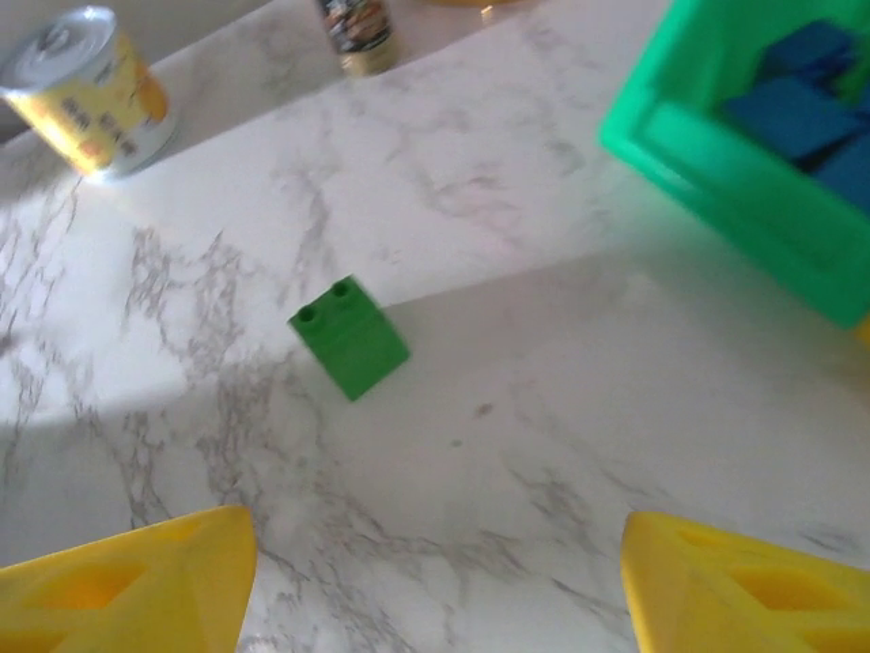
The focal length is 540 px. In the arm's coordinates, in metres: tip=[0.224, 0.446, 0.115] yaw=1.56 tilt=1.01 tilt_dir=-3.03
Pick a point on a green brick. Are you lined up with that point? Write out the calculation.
Green brick: at (347, 338)
Spot straight below the gripper: (497, 599)
Error right in the picture ≈ -0.050 m
Error up in the picture ≈ 0.088 m
Picture right, in the arm's axes = (cos(yaw), sin(yaw)) = (cos(1.56), sin(1.56)) = (0.011, 1.000)
Picture up, in the arm's axes = (-sin(yaw), cos(yaw)) = (-1.000, 0.011)
Move = error right × picture right + error up × picture up = -0.050 × (0.011, 1.000) + 0.088 × (-1.000, 0.011) = (-0.089, -0.049) m
Target = tip + move = (0.224, 0.446) + (-0.089, -0.049) = (0.135, 0.397) m
Length of the move = √((-0.089)² + (-0.049)²) = 0.102 m
Lined up (within 0.02 m)? 0.102 ≥ 0.02, so no
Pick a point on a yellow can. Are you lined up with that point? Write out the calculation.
Yellow can: at (89, 87)
Spot straight below the gripper: (497, 599)
Error right in the picture ≈ -0.200 m
Error up in the picture ≈ 0.244 m
Picture right, in the arm's axes = (cos(yaw), sin(yaw)) = (cos(1.56), sin(1.56)) = (0.011, 1.000)
Picture up, in the arm's axes = (-sin(yaw), cos(yaw)) = (-1.000, 0.011)
Move = error right × picture right + error up × picture up = -0.200 × (0.011, 1.000) + 0.244 × (-1.000, 0.011) = (-0.246, -0.197) m
Target = tip + move = (0.224, 0.446) + (-0.246, -0.197) = (-0.022, 0.249) m
Length of the move = √((-0.246)² + (-0.197)²) = 0.315 m
Lined up (within 0.02 m)? 0.315 ≥ 0.02, so no
